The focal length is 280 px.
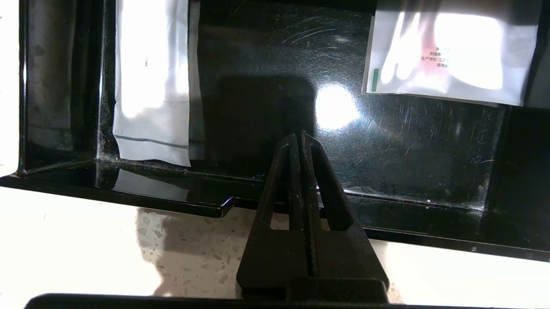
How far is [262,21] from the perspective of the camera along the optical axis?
14.7 centimetres

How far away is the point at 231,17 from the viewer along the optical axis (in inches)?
5.80

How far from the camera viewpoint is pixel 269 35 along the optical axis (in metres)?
0.146
